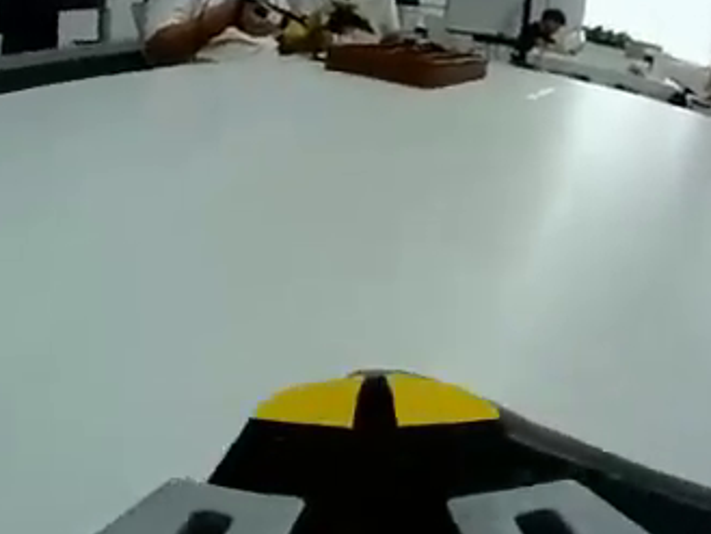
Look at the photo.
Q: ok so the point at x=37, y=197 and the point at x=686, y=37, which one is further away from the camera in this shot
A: the point at x=686, y=37
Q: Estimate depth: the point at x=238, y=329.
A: approximately 21.1 centimeters
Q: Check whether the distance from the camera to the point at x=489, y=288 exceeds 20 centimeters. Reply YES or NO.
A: YES
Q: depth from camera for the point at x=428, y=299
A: approximately 24.6 centimeters
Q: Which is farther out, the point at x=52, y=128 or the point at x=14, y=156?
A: the point at x=52, y=128
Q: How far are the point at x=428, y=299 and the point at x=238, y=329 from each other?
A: approximately 10.1 centimeters
